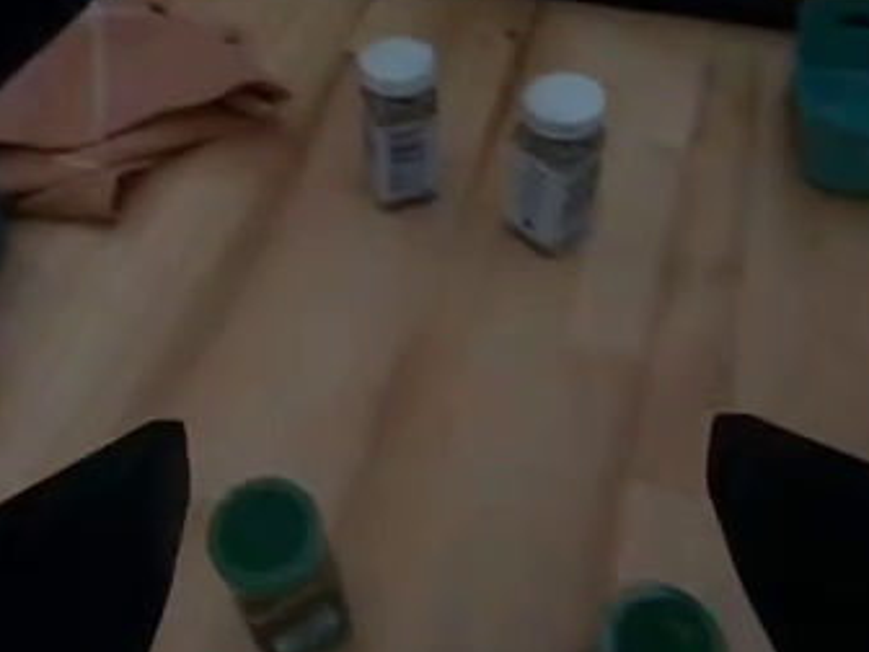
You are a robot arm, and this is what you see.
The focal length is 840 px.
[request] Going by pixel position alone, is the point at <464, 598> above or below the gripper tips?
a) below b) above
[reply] a)
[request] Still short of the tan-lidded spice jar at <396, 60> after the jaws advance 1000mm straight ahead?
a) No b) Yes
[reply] a)
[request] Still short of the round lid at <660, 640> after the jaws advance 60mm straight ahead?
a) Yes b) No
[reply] a)
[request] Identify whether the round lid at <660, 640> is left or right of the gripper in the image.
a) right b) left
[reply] a)
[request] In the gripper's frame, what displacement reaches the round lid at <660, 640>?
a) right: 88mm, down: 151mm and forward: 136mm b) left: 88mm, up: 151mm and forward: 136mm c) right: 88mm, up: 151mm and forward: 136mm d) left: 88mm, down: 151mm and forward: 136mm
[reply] a)
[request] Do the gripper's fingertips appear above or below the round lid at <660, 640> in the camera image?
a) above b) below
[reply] a)
